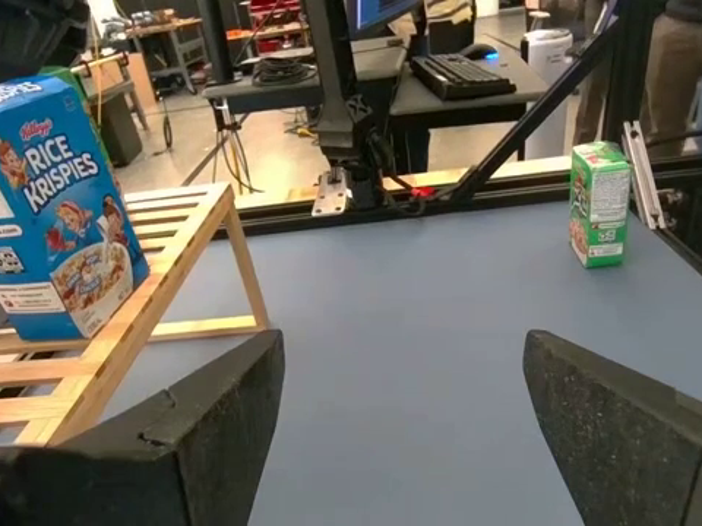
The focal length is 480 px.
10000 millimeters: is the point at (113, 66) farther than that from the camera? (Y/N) N
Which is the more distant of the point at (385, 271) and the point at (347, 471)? point at (385, 271)
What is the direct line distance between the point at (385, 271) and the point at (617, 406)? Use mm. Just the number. 513
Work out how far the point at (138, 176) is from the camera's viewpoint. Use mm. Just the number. 3824
